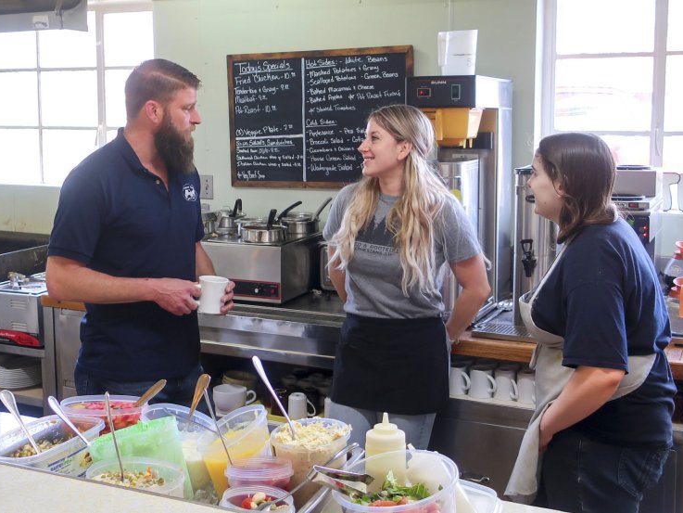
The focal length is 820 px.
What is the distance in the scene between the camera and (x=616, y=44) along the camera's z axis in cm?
343

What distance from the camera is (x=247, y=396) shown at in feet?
11.2

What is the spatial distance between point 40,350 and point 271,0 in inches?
75.2

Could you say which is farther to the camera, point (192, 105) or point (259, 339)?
point (259, 339)

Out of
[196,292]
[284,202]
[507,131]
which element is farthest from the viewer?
[284,202]

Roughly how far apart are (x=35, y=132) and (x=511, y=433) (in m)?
3.55

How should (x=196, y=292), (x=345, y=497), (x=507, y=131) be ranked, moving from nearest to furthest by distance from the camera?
(x=345, y=497) → (x=196, y=292) → (x=507, y=131)

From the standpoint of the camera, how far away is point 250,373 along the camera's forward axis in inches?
141

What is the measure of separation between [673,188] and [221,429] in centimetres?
245

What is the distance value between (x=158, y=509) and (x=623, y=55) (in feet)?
9.43

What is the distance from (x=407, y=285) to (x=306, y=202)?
5.13 feet

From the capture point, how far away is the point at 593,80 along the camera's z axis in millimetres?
3481

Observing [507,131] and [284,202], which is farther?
[284,202]

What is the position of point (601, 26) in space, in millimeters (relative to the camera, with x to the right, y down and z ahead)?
(1088, -960, 3436)

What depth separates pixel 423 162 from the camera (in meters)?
2.53

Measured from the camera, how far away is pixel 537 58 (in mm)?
3373

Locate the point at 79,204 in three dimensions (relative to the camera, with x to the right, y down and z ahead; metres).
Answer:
(-0.70, -0.14, 2.19)

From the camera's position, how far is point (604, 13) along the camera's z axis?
3424mm

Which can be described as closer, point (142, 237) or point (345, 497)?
point (345, 497)

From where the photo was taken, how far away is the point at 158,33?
4177 mm

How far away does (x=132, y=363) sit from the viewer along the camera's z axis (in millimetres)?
2288

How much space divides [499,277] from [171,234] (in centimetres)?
147

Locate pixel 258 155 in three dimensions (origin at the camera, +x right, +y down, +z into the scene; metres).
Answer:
(-0.40, -0.49, 3.97)
